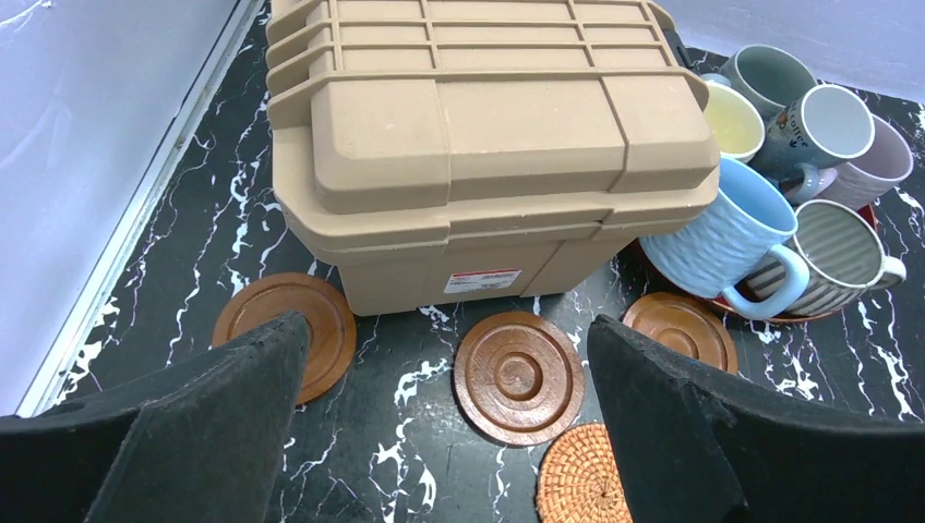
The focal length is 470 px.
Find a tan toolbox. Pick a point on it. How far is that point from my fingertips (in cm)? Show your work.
Where the fingertips would meet: at (446, 322), depth ~ 14.9 cm
Tan toolbox: at (492, 138), depth ~ 22.0 cm
Forward = object depth - fingertip depth = 22.0 - 14.9 = 7.1 cm
Right of the fingertips ~ 2.0 cm
Down from the fingertips ~ -7.7 cm
Straight-line distance = sqrt(forward**2 + right**2 + down**2) = sqrt(7.1**2 + 2.0**2 + (-7.7)**2) = 10.7 cm
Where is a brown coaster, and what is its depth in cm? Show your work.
Location: (518, 373)
Edge pixels: (519, 312), (519, 445)
Span in pixels = 445 - 312 = 133 px
True span ~ 10.8 cm
Depth = focal length * true span / span in pixels = 470 * 10.8 / 133 = 38.2 cm
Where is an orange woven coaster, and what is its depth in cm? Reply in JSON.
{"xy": [579, 495], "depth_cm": 35.6}
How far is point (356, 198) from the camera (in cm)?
21.4
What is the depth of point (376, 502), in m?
0.339
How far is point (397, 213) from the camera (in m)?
0.228
